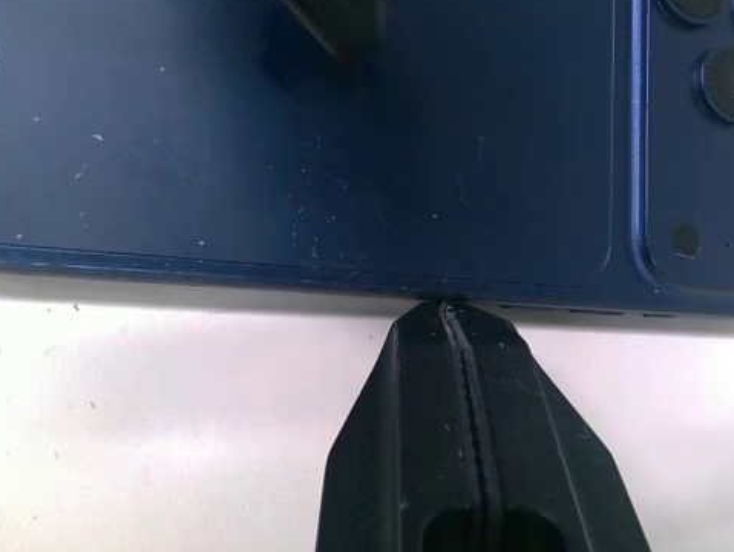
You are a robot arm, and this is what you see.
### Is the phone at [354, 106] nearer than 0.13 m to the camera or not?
yes

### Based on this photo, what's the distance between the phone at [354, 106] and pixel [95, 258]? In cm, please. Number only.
4.4

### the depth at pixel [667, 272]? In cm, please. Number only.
10.5

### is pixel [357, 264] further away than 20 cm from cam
no

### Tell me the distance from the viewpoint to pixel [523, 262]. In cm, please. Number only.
9.7

